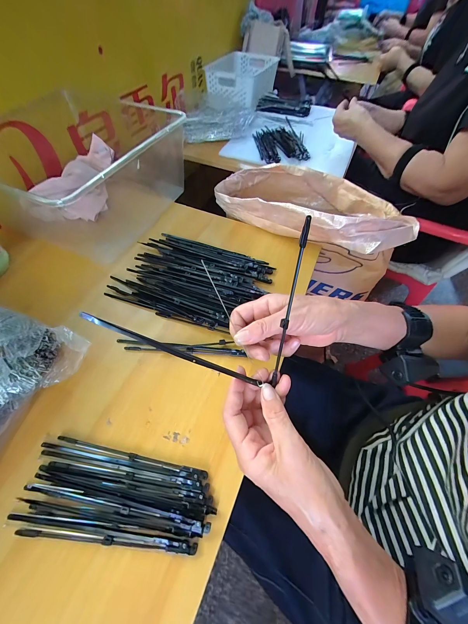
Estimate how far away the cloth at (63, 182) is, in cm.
49.0
